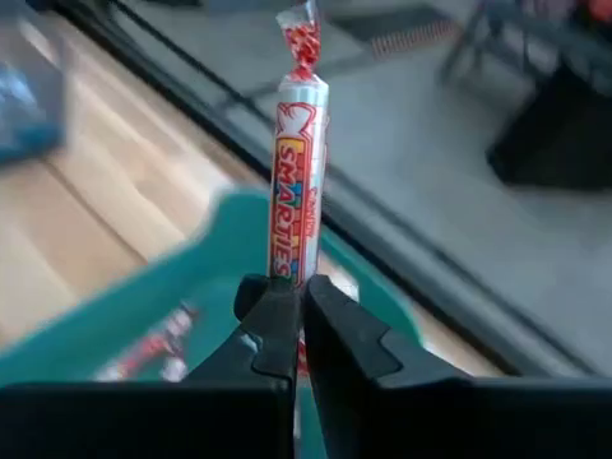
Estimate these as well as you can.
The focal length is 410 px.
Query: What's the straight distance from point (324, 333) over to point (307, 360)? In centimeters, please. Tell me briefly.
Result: Just about 1.6 cm.
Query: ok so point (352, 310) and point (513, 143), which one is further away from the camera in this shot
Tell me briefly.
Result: Looks like point (513, 143).
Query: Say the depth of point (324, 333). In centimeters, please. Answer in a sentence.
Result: Its depth is about 8.3 cm.
